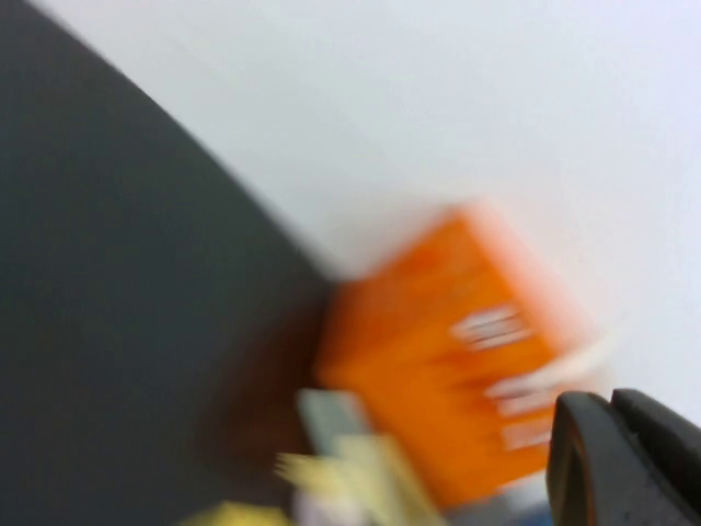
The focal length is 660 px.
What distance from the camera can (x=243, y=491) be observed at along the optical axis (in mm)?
340

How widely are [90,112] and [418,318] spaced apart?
0.864 feet

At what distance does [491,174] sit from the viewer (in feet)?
1.741

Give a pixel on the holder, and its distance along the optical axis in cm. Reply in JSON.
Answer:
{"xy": [439, 352], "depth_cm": 47.5}

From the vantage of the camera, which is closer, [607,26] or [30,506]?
[30,506]

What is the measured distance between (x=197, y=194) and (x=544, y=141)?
267mm

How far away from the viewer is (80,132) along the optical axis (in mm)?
408

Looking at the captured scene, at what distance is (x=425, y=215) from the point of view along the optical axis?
55.0cm

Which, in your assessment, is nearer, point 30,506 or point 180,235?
point 30,506

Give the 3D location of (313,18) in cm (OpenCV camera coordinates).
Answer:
(-2.3, -18.1, 47.4)

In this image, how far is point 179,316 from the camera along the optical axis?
376mm

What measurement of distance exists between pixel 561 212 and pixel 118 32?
1.210 feet

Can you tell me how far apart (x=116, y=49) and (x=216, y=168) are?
0.360 ft

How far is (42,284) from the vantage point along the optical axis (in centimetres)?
31.6

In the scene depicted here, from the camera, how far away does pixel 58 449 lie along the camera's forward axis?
272 millimetres

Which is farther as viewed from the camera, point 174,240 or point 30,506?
point 174,240

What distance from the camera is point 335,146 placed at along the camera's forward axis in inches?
20.54

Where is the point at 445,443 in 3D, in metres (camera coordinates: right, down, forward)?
(0.077, 0.135, 0.520)
